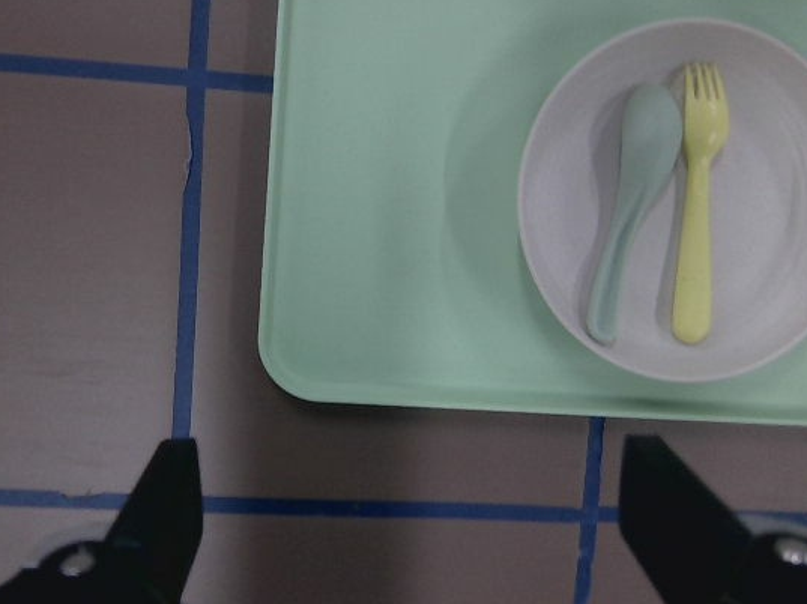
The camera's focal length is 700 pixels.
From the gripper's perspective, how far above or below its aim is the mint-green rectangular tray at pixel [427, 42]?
Up: 12.4 cm
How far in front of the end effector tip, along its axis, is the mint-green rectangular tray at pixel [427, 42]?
25.9 cm
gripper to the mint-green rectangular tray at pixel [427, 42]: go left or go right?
Right
